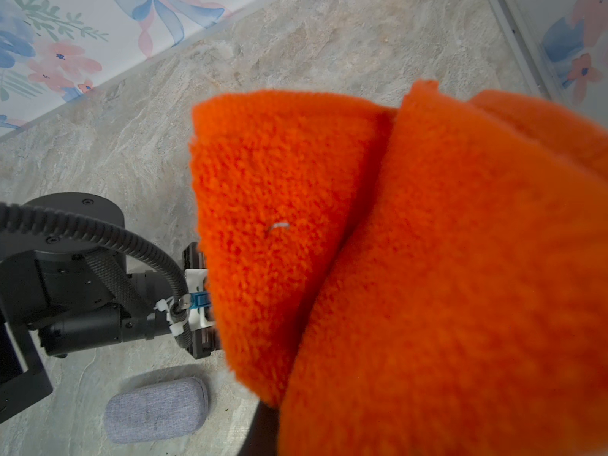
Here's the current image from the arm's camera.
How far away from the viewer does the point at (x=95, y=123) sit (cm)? approximately 52.9 cm
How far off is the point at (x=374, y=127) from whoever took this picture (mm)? approximately 69 mm
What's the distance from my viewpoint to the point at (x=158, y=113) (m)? approximately 0.485 m
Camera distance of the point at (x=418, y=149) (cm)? approximately 6.4 cm
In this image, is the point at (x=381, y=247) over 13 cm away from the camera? no
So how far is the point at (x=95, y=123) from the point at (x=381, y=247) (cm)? approximately 68.4 cm
